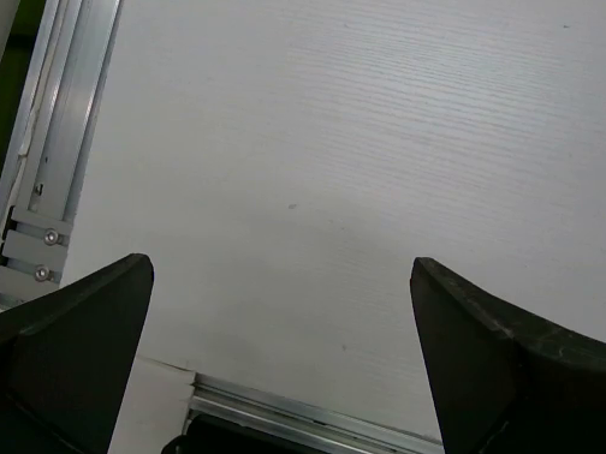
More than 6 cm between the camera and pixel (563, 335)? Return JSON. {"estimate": true}
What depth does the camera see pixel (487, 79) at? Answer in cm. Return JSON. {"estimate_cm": 31.4}
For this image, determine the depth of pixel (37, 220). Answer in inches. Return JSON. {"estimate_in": 14.3}
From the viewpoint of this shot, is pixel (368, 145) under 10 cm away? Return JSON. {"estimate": false}
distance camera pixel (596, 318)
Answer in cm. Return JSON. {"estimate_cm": 31.7}
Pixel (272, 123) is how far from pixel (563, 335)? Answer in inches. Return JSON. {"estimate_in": 10.5}
